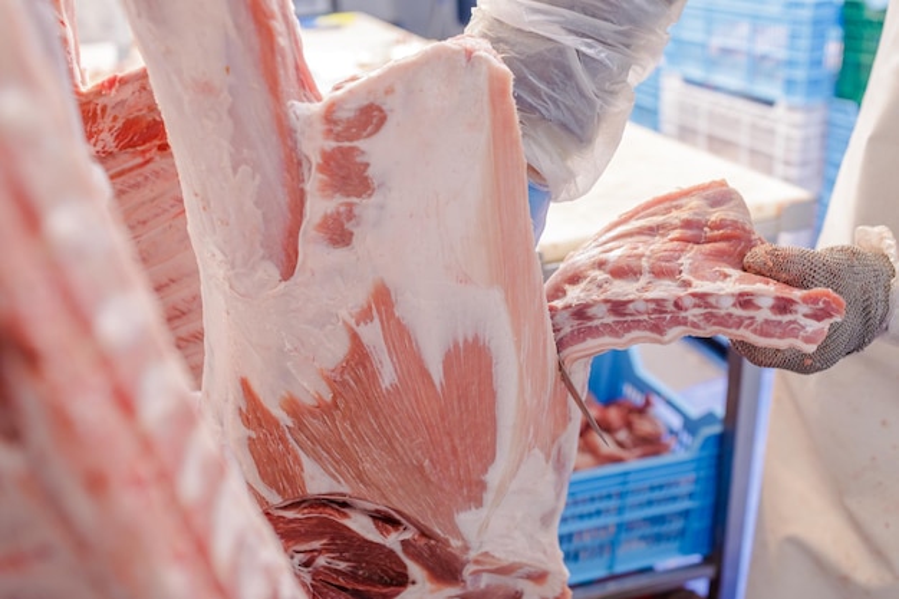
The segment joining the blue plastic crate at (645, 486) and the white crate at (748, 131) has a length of 1.0 metres.
